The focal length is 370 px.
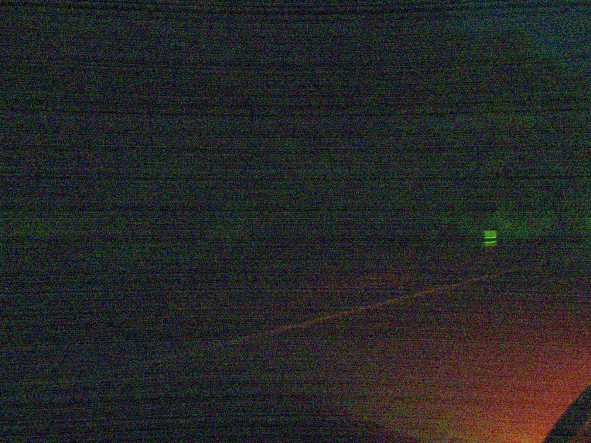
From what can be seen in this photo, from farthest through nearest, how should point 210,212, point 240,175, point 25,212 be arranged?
point 240,175 > point 210,212 > point 25,212

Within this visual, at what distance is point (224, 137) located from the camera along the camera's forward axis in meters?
8.27

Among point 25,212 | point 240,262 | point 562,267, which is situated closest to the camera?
point 25,212

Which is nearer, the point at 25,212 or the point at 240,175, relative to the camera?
the point at 25,212

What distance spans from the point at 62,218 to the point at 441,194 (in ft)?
46.7

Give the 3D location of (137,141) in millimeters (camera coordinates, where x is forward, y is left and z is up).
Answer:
(7468, 3231, 1578)

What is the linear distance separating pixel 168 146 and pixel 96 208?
1811 millimetres

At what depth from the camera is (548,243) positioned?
683 inches

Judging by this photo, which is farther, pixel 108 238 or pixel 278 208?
pixel 278 208

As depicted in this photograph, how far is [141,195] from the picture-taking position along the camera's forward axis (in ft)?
23.2

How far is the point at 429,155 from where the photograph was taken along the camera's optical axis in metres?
15.1

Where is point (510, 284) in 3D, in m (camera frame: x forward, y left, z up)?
(8.21, -4.79, -1.35)

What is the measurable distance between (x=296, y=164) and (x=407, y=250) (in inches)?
163

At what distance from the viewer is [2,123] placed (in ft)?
18.6

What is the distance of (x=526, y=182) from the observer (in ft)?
76.6

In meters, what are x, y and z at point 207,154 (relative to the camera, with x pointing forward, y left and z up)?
(8.38, 2.02, 1.48)

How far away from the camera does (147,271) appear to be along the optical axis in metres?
7.21

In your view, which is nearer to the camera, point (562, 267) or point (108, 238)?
point (108, 238)

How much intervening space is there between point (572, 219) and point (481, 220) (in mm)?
19840

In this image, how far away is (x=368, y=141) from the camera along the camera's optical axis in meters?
16.3

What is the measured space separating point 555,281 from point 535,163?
60.0 feet

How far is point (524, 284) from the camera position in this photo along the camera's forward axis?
8.31 metres

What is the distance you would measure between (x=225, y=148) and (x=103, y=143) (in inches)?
115
